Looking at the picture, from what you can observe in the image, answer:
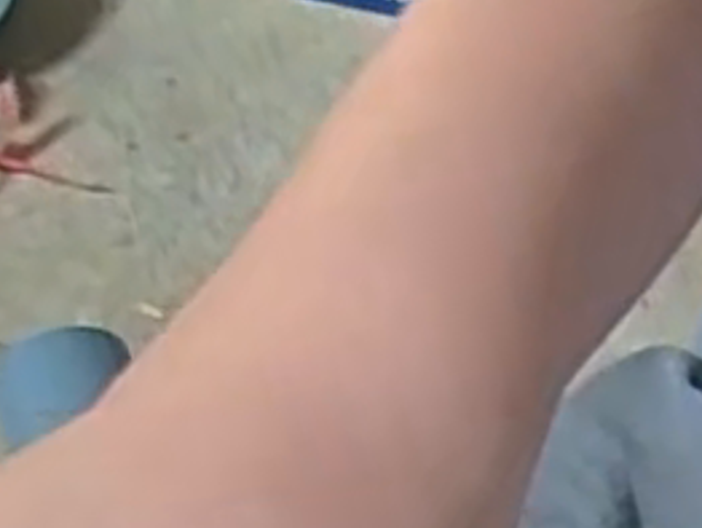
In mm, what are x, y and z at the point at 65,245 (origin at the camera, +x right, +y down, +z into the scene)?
(-88, -6, 534)

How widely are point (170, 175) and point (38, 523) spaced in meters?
0.435

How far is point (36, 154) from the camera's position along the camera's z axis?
556 millimetres

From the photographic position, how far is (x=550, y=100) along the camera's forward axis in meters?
0.177

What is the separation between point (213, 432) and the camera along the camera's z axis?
0.442 ft

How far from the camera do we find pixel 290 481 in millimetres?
132

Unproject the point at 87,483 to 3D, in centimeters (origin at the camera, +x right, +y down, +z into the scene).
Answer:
(-2.0, 1.6, 12.9)

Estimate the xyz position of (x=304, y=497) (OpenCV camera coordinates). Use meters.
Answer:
(-0.004, 0.018, 0.131)

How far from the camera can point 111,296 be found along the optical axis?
1.715ft

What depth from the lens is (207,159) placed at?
56.3 cm

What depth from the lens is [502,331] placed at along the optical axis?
0.152 meters

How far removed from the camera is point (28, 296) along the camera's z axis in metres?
0.521

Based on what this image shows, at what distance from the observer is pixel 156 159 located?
561 mm
